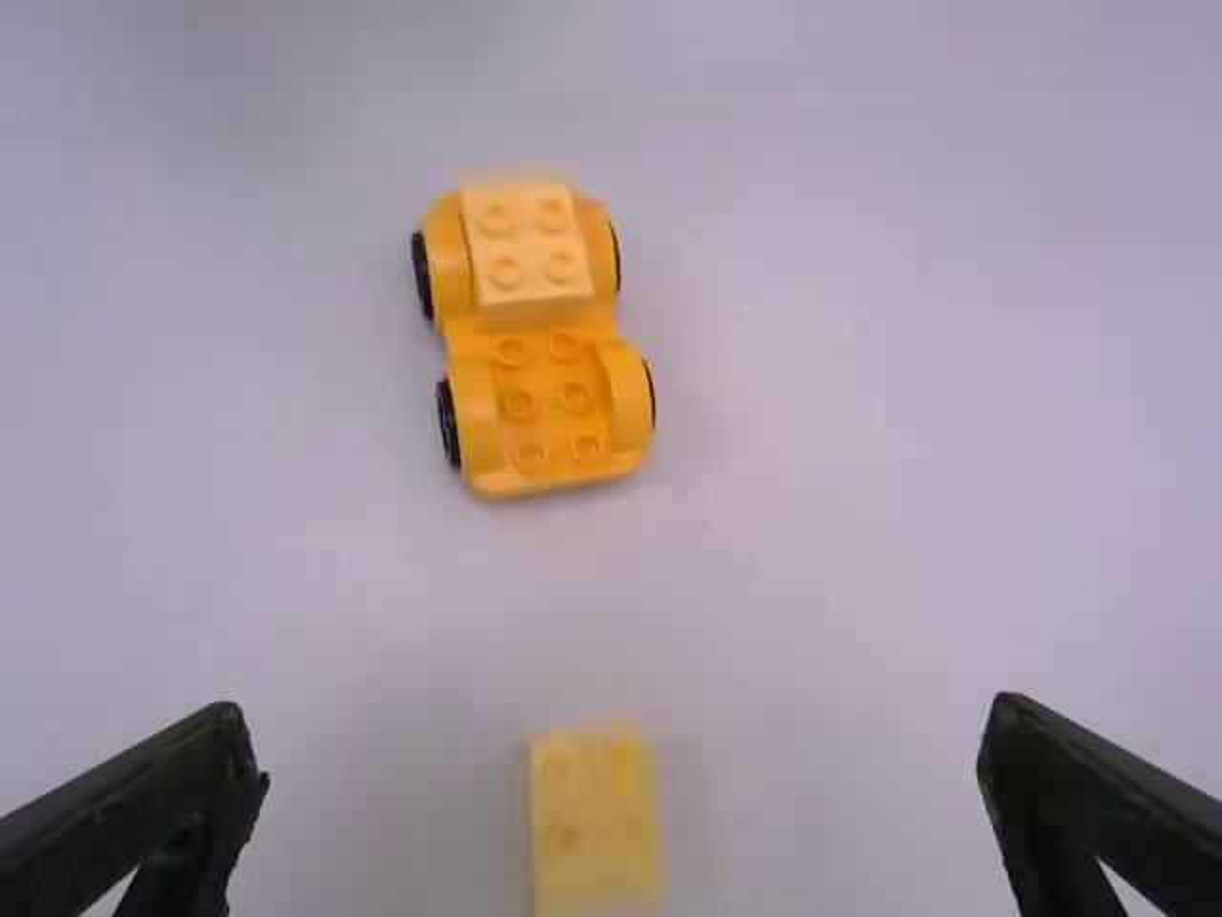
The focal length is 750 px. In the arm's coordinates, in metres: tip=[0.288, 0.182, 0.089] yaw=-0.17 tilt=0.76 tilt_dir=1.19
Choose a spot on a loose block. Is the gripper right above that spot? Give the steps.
Loose block: at (594, 824)
Where the gripper would land: (532, 714)
Error right in the picture ≈ 0.015 m
Error up in the picture ≈ -0.026 m
Picture right, in the arm's axes = (cos(yaw), sin(yaw)) = (cos(-0.17), sin(-0.17)) = (0.986, -0.169)
Picture up, in the arm's axes = (-sin(yaw), cos(yaw)) = (0.169, 0.986)
Move = error right * picture right + error up * picture up = 0.015 * (0.986, -0.169) + (-0.026) * (0.169, 0.986) = (0.010, -0.028) m
Goal = tip + move = (0.288, 0.182) + (0.010, -0.028) = (0.298, 0.154) m
Length of the move = sqrt(0.010^2 + (-0.028)^2) = 0.030 m
Lined up (within 0.02 m)? 0.030 >= 0.02, so no
